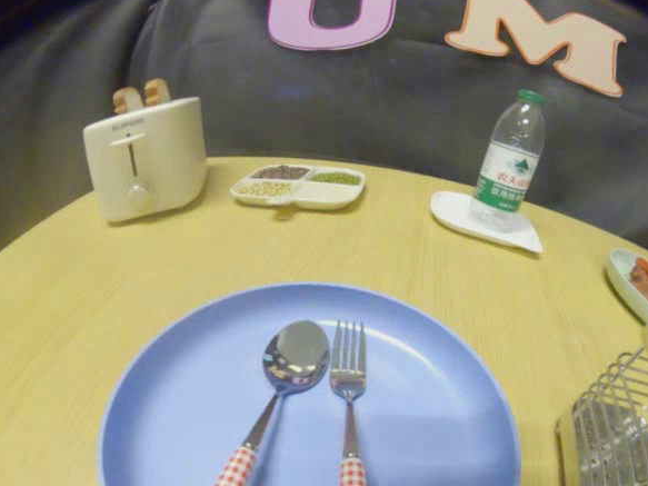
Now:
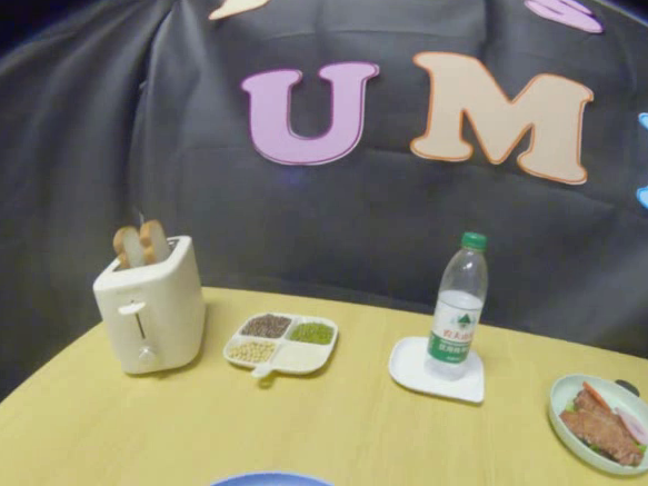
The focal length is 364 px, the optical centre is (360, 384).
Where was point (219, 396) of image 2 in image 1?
[226, 229]
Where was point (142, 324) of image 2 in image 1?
[136, 160]
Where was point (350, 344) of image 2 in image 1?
[381, 191]
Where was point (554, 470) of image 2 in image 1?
[627, 334]
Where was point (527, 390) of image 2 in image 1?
[580, 257]
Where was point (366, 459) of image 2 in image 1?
[421, 290]
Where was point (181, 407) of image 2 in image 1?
[177, 244]
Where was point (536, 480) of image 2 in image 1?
[613, 339]
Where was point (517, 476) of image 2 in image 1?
[594, 331]
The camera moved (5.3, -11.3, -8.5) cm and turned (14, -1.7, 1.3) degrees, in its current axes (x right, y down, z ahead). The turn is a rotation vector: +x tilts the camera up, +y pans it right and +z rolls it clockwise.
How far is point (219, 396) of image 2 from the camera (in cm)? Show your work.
Match in image 1: (226, 229)
Lens distortion: too large to triangulate
Estimated depth: about 45.8 cm
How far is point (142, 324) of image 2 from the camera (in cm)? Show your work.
Match in image 1: (136, 160)
Lens distortion: too large to triangulate
Estimated depth: about 42.3 cm
